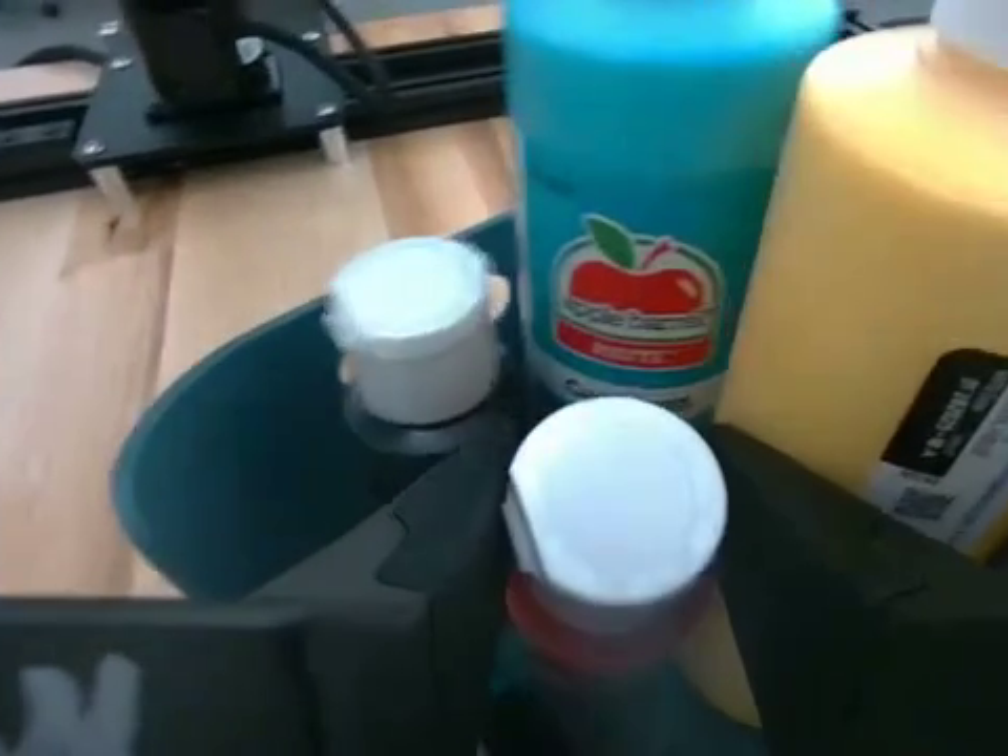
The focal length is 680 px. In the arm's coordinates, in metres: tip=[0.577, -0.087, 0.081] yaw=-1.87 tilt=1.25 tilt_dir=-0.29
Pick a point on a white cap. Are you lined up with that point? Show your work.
White cap: at (612, 505)
Going straight down, the gripper lands at: (610, 716)
Gap right in the image ≈ -0.003 m
Gap up in the image ≈ -0.018 m, after correcting for the viewing angle (in raw pixels, the point is above the landing spot)
Image right, in the arm's axes = (cos(yaw), sin(yaw)) = (cos(-1.87), sin(-1.87)) = (-0.295, -0.956)
Image up, in the arm's axes = (-sin(yaw), cos(yaw)) = (0.956, -0.295)
Move = gap right × image right + gap up × image up = -0.003 × (-0.295, -0.956) + (-0.018) × (0.956, -0.295) = (-0.016, 0.008) m
Target = tip + move = (0.577, -0.087) + (-0.016, 0.008) = (0.561, -0.079) m
Distance to move = √((-0.016)² + 0.008²) = 0.018 m
Lined up (within 0.02 m)? 0.018 < 0.02, so yes
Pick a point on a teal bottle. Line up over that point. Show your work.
Teal bottle: at (656, 190)
Going straight down, the gripper lands at: (610, 716)
Gap right in the image ≈ 0.005 m
Gap up in the image ≈ 0.018 m
Image right, in the arm's axes = (cos(yaw), sin(yaw)) = (cos(-1.87), sin(-1.87)) = (-0.295, -0.956)
Image up, in the arm's axes = (-sin(yaw), cos(yaw)) = (0.956, -0.295)
Move = gap right × image right + gap up × image up = 0.005 × (-0.295, -0.956) + 0.018 × (0.956, -0.295) = (0.016, -0.010) m
Target = tip + move = (0.577, -0.087) + (0.016, -0.010) = (0.593, -0.097) m
Distance to move = √(0.016² + (-0.010)²) = 0.019 m
Lined up before moving (within 0.02 m)? 0.019 < 0.02, so yes
